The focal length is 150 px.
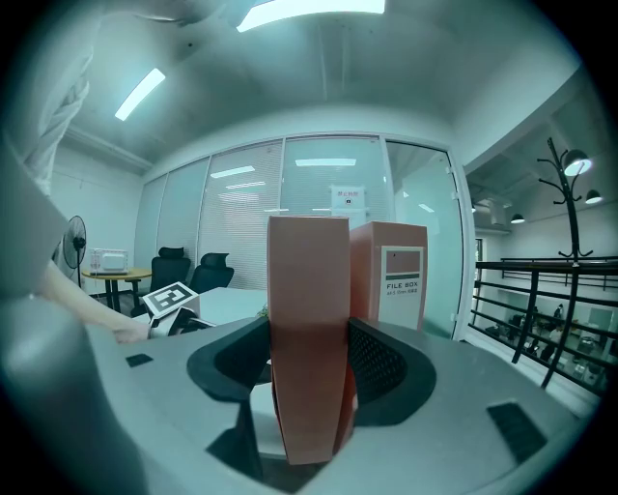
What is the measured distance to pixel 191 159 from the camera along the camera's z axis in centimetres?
174.0

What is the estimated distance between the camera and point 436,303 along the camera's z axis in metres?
1.413

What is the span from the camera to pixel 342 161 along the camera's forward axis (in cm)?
138.5

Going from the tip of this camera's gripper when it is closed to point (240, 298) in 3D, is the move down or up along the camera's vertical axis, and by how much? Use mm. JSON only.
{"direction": "down", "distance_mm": 276}

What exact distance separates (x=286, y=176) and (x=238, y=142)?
37.17 inches

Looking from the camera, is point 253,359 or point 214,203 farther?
point 214,203

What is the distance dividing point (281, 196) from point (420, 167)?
5.484ft

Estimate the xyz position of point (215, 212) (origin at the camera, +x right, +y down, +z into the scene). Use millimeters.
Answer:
(-1114, -422, 1586)

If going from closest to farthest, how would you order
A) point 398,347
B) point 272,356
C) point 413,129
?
point 398,347, point 272,356, point 413,129

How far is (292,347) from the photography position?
8.5 cm

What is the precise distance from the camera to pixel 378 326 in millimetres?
72

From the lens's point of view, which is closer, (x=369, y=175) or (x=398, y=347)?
(x=398, y=347)

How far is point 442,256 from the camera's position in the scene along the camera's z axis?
4.552 feet

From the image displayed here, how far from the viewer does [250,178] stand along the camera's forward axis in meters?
1.534

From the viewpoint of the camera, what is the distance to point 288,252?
90 mm

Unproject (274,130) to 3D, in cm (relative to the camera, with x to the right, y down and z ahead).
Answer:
(-40.8, -146.5, 152.1)

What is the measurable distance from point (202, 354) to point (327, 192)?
4.873ft

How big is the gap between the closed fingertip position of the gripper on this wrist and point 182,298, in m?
0.166

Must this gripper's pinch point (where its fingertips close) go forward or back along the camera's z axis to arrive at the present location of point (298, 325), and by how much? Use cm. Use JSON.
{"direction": "back", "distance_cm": 2.0}

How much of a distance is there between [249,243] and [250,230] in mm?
135

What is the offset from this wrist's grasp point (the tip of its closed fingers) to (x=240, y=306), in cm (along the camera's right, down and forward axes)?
(-35.1, 27.2, 61.0)

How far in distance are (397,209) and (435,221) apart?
22.34 inches

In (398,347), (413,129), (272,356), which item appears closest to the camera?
(398,347)

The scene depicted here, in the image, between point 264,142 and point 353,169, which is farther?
point 264,142

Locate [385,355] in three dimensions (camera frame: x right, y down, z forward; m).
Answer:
(0.036, 0.049, 0.053)

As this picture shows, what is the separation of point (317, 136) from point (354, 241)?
1.816 m

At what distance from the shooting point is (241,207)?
1.526 m
